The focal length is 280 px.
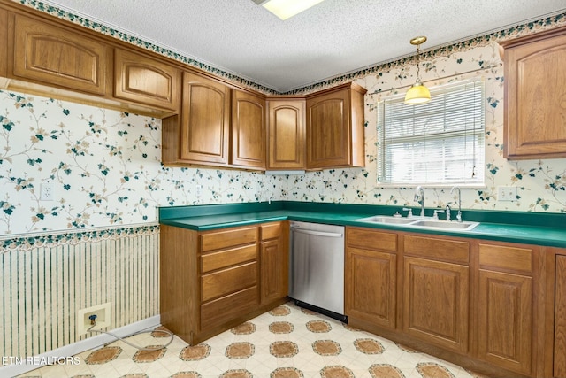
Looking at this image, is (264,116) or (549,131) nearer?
(549,131)

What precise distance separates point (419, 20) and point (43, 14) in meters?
2.45

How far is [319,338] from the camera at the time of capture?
2.23 meters

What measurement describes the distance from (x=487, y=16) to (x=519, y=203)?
140cm

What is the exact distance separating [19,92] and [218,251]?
1660 millimetres

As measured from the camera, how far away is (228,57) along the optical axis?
8.99 feet

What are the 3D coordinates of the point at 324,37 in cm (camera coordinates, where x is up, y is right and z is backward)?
(126, 34, -236)

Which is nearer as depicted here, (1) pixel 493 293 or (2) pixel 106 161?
(1) pixel 493 293

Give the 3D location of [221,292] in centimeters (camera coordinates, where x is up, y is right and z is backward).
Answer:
(-83, -49, -228)

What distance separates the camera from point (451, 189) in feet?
8.03

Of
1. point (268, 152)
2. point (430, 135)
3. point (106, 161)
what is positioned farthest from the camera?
point (268, 152)

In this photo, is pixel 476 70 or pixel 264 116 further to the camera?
pixel 264 116

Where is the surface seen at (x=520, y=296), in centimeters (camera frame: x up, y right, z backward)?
(-62, 139, -166)

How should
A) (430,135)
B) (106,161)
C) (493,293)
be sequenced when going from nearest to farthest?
(493,293) → (106,161) → (430,135)

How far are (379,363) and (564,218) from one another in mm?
1623

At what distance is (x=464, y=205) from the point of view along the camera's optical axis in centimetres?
240

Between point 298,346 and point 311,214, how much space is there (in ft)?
4.00

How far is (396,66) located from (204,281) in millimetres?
2616

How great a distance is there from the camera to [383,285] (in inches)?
87.5

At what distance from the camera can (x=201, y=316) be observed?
83.8 inches

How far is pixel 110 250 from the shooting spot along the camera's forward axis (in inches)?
86.8

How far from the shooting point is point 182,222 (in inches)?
89.1

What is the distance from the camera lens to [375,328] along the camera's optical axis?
2297mm
